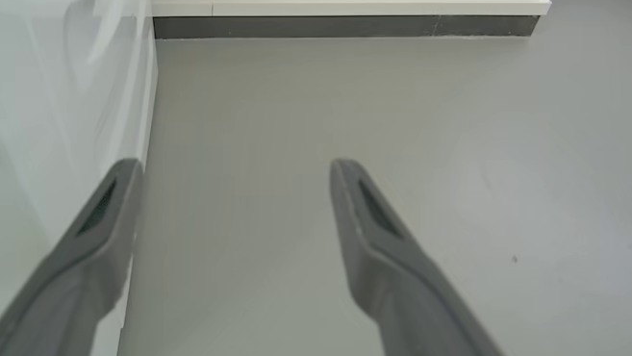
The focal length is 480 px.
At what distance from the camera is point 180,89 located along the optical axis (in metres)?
0.73

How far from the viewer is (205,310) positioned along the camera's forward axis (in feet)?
1.61

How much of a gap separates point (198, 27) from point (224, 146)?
11.27 inches

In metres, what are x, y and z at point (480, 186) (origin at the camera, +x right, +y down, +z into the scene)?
(0.210, 0.009, 0.664)

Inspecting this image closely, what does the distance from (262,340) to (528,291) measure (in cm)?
29.7

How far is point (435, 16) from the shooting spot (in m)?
0.86

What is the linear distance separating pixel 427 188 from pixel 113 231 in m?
0.60

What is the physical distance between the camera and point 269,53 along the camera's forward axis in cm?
81.6

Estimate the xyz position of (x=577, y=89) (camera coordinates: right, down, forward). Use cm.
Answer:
(42.0, -14.5, 84.0)

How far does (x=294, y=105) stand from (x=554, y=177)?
367 millimetres

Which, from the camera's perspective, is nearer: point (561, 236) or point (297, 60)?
point (561, 236)

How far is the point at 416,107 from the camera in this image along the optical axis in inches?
29.95

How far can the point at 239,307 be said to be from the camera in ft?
1.63

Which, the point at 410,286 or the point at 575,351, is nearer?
the point at 410,286

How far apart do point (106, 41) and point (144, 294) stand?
26.8 cm

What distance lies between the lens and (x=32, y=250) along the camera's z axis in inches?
9.74

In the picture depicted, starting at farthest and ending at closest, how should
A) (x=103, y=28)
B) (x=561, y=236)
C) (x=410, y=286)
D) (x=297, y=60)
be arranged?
1. (x=297, y=60)
2. (x=561, y=236)
3. (x=103, y=28)
4. (x=410, y=286)

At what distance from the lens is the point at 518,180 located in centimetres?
68.1

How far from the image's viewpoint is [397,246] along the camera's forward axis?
3.51 inches

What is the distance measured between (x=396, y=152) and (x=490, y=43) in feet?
1.18

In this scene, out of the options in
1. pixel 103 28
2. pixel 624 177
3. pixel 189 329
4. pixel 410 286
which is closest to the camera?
pixel 410 286

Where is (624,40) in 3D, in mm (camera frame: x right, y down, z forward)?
(571, -259, 966)

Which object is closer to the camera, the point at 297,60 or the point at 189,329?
the point at 189,329
